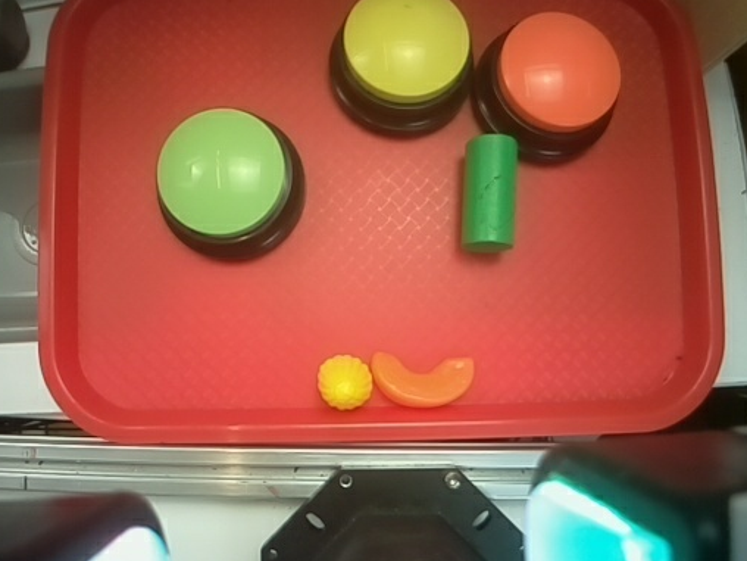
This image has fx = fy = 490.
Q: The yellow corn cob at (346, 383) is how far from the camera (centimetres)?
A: 25.7 cm
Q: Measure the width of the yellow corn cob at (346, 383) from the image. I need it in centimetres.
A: 3.0 cm
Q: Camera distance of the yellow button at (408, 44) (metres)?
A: 0.260 m
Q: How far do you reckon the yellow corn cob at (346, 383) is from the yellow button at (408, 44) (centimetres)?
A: 18.9 cm
